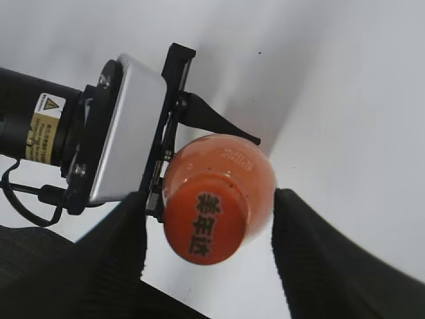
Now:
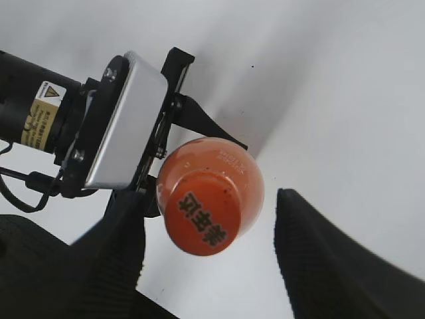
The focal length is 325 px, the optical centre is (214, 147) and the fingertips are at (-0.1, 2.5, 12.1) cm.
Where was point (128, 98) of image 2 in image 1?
[125, 104]
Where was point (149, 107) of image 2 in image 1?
[148, 112]
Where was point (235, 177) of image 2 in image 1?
[241, 176]
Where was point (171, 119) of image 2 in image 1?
[177, 119]
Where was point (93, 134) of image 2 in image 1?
[92, 147]
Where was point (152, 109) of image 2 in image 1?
[152, 113]
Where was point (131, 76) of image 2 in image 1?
[125, 80]
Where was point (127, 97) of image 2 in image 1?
[123, 103]
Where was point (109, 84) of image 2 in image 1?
[104, 91]
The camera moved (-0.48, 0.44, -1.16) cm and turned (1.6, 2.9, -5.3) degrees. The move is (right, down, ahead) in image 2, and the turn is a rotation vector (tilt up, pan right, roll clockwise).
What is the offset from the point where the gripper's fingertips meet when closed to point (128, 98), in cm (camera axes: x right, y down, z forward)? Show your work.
Match in image 1: (125, 104)
Lens distortion: small
Corrected for the turn = (125, 104) rotated by (-1.6, -2.9, 5.3) degrees = (111, 104)
Parallax in x = 111 - 128 = -17 px
Pixels from centre = 111 - 214 = -103 px
Depth = (focal length × move right - pixels from centre × move ahead) / parallax = (325 × (-0.48) - (-103) × (-1.16)) / (-17) = (-156 - 119.48) / (-17) = -275.48 / (-17) = 16.2 cm
Right of the camera = (x - centre x) × depth / focal length = (128 - 214) × 16.2 / 325 = -4.3 cm
Down from the camera = (y - centre y) × depth / focal length = (98 - 147) × 16.2 / 325 = -2.4 cm
Offset = (right, down, depth) - fingertips = (-4.3, -2.4, 16.2) - (-0.1, 2.5, 12.1) = (-4.2, -4.9, 4.1) cm
Between the fingers? no
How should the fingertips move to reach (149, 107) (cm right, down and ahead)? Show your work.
Match in image 1: (148, 112)
Lens distortion: small
Corrected for the turn = (148, 112) rotated by (-1.6, -2.9, 5.3) degrees = (134, 114)
Parallax in x = 134 - 149 = -15 px
Pixels from centre = 134 - 214 = -80 px
Depth = (focal length × move right - pixels from centre × move ahead) / parallax = (325 × (-0.48) - (-80) × (-1.16)) / (-15) = (-156 - 92.8) / (-15) = -248.8 / (-15) = 16.6 cm
Right of the camera = (x - centre x) × depth / focal length = (149 - 214) × 16.6 / 325 = -3.3 cm
Down from the camera = (y - centre y) × depth / focal length = (107 - 147) × 16.6 / 325 = -2.0 cm
Offset = (right, down, depth) - fingertips = (-3.3, -2.0, 16.6) - (-0.1, 2.5, 12.1) = (-3.2, -4.5, 4.5) cm
Between the fingers? no
